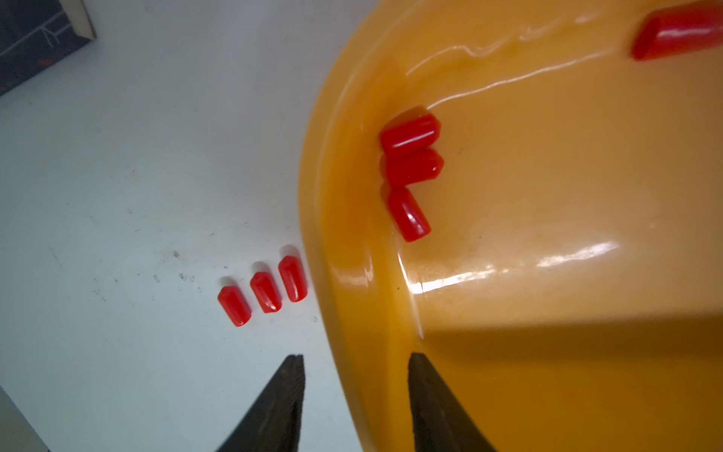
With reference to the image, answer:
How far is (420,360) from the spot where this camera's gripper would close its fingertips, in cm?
2.4

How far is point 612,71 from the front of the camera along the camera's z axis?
3.60 inches

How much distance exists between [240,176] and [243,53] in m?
0.06

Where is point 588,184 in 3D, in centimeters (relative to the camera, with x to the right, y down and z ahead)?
(9.4, -1.5, 10.3)

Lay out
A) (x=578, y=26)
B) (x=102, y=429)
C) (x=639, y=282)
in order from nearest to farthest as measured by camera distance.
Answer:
(x=578, y=26) < (x=639, y=282) < (x=102, y=429)

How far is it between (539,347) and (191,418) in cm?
26.1

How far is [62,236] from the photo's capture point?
0.18 m

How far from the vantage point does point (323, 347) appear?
0.16 metres

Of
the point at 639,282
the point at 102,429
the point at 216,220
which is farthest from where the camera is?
the point at 102,429

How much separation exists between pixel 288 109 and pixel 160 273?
0.453 ft

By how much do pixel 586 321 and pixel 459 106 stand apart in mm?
111

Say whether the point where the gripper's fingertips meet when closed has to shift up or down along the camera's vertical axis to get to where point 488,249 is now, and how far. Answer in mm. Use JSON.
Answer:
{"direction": "up", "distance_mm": 39}

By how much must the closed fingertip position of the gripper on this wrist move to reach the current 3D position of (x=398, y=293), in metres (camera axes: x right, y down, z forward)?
(0.020, -0.017, 0.034)

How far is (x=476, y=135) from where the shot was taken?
0.11 m

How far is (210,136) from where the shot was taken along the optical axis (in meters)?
0.13

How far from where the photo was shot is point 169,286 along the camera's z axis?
171mm

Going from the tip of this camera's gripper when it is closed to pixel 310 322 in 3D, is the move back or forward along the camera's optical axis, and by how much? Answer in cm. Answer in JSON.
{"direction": "forward", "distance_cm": 6.1}

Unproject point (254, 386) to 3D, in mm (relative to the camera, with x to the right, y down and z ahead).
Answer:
(-75, 111, 183)

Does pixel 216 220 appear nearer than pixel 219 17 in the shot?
No

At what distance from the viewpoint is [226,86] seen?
124 mm

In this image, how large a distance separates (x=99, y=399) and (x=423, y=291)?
0.31m

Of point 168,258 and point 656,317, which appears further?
point 168,258

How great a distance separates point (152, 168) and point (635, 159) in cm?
23.1

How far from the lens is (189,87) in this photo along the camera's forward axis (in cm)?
12.8

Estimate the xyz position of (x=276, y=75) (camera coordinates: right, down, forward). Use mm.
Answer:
(-38, -64, 118)

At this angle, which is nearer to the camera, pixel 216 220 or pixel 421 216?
pixel 421 216

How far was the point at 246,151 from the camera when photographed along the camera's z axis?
13.2cm
